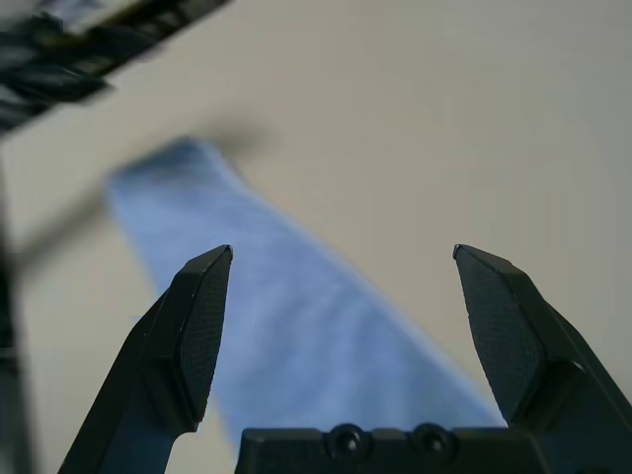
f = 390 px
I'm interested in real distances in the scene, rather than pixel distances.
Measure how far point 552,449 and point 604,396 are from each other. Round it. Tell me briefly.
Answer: Somewhere around 2 cm.
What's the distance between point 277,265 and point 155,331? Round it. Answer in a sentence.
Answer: I get 23 cm.
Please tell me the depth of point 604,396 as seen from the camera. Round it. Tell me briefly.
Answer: Roughly 7 cm from the viewpoint.
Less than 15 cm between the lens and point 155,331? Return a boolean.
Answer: True
